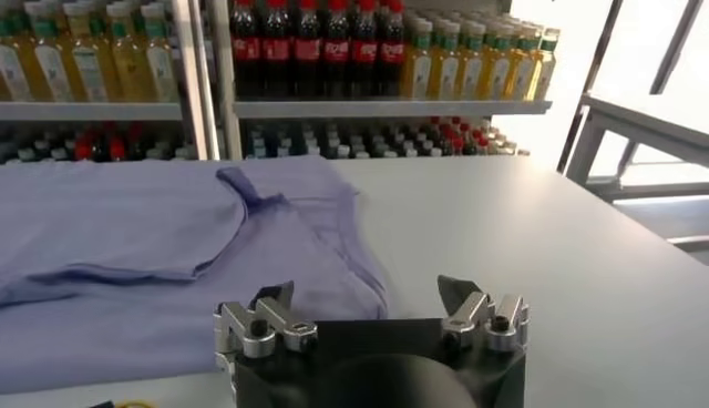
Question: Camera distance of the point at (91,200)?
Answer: 32.7 cm, roughly.

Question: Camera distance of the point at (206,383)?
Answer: 18.5 cm, roughly.

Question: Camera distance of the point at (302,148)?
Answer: 102.9 cm, roughly.

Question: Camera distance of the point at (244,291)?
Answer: 24.3 cm, roughly.

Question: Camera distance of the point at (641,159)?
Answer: 213.5 cm, roughly.

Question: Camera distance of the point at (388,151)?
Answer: 106.7 cm, roughly.

